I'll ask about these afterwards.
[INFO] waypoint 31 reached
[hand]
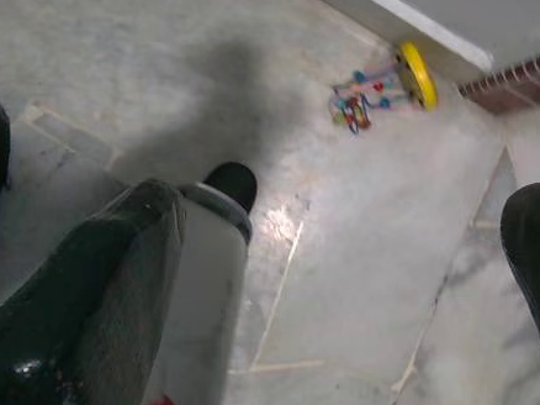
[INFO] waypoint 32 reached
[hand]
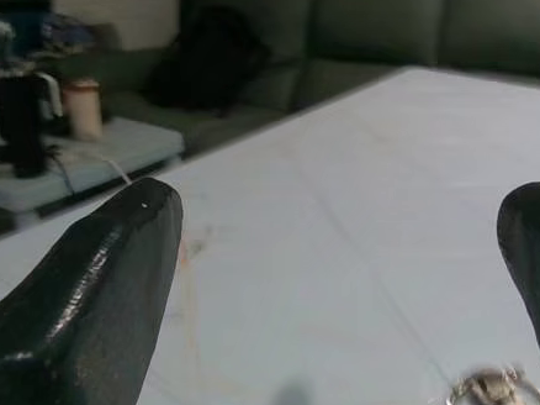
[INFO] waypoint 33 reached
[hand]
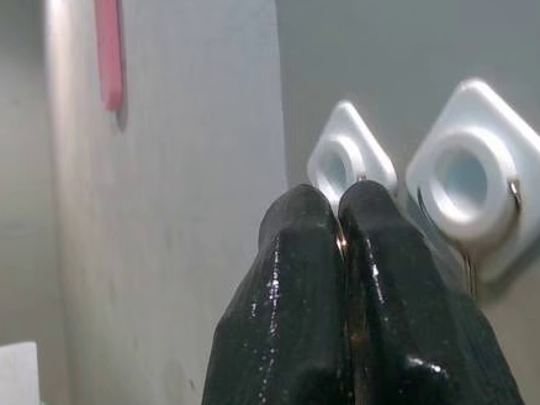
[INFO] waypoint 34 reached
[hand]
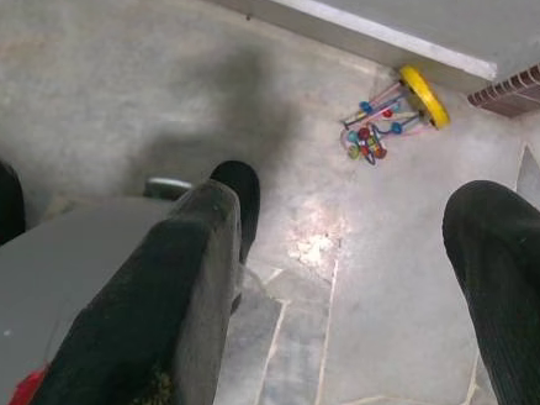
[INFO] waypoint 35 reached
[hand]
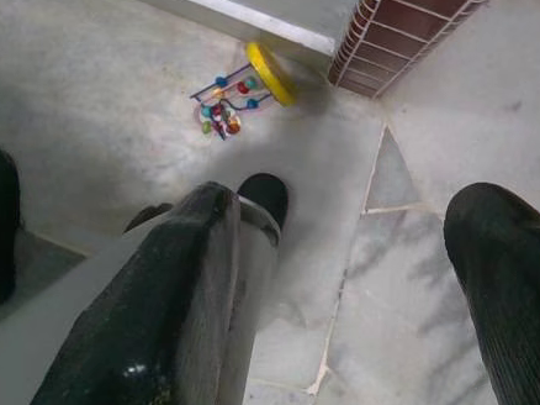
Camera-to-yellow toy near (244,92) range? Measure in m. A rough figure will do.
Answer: About 0.65 metres from the camera.
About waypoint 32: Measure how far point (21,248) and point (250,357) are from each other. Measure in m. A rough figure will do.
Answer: Roughly 0.18 metres.
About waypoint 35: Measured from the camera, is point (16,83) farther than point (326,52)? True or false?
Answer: True
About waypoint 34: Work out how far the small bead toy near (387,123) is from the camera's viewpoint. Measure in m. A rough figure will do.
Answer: Maybe 0.64 metres.
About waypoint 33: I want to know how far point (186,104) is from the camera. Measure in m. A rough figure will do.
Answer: 0.36 metres or so.
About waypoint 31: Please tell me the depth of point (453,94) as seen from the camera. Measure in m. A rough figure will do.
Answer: I'd estimate 0.64 metres.
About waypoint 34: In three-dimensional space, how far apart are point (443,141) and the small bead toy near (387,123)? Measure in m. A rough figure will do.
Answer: I'd say 0.08 metres.
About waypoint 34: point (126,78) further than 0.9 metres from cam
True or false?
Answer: False
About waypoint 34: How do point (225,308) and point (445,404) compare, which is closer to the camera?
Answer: I'd say point (225,308).
